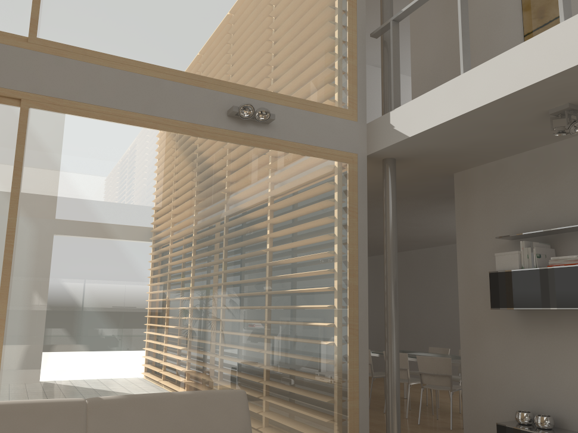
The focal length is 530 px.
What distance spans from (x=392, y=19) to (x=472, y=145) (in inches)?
52.5

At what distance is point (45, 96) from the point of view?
3.56m

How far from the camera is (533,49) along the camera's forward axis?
129 inches

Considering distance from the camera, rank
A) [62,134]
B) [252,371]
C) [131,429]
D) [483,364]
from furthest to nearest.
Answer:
[483,364] → [252,371] → [62,134] → [131,429]

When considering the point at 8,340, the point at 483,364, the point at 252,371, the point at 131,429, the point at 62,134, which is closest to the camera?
the point at 131,429

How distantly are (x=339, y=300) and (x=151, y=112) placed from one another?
210 cm

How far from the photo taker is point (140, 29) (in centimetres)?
395

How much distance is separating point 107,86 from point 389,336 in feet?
9.84

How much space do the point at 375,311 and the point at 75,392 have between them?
31.8ft

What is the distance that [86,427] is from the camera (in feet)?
8.50

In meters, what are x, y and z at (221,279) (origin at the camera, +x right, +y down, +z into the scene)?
(-0.50, 0.47, 3.94)

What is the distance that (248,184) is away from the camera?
13.7ft

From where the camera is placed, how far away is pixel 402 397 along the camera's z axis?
845 cm

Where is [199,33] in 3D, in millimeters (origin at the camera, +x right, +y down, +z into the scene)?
(-700, -1443, 4171)

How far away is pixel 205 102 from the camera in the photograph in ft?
13.4

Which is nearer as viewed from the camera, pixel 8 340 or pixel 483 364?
pixel 8 340

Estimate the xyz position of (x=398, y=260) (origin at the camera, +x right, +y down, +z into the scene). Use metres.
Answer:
(2.45, 0.99, 11.83)

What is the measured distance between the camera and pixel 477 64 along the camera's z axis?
5.16 meters

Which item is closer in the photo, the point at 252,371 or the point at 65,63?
the point at 65,63

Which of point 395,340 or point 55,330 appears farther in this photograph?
point 395,340

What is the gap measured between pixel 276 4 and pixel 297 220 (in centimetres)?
188

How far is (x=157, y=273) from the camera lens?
3724 millimetres

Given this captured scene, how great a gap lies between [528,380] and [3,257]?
403 cm
